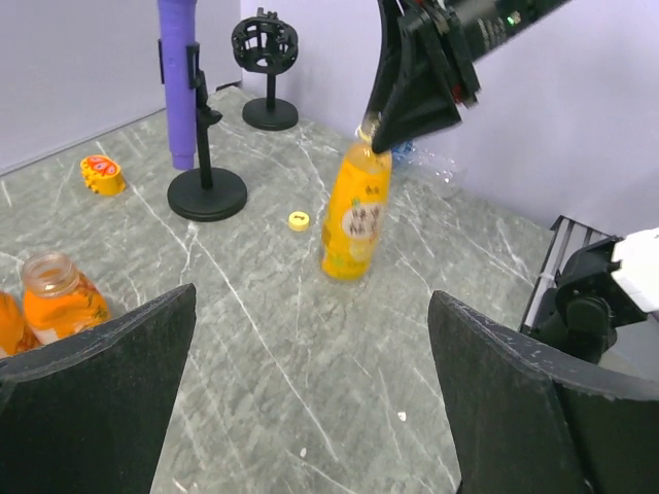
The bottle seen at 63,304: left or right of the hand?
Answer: left
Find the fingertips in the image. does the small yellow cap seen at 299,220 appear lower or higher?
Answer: higher
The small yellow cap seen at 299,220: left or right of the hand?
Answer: left
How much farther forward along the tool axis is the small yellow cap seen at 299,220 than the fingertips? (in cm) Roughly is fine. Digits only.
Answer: 32
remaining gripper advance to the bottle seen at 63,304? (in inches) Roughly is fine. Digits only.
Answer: 4
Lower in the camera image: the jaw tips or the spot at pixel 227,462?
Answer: the spot at pixel 227,462
